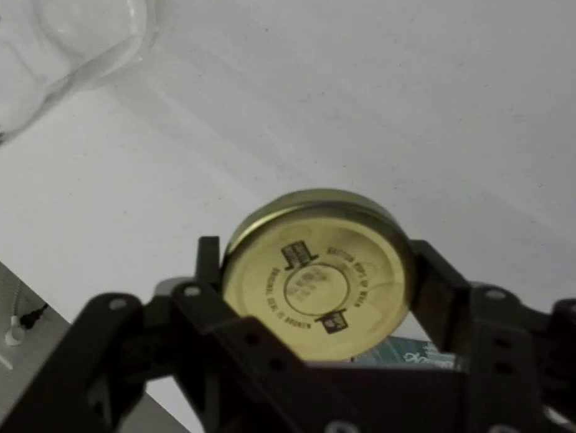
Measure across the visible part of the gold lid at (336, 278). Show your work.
Actual span ≈ 6.2 cm
Edge pixels: (249, 216), (400, 324)
Apparent span = √((400 - 249)² + (324 - 216)²) = 186 px
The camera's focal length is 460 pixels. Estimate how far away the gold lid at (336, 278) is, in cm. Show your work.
Distance from the camera = focal length × actual span / apparent span = 460 × 6.2 / 186 = 15.3 cm
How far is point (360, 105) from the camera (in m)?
0.26
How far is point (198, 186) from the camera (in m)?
0.31
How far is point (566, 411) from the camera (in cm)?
11.4
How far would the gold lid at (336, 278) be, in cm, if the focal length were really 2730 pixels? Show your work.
Distance from the camera = focal length × actual span / apparent span = 2730 × 6.2 / 186 = 91.0 cm
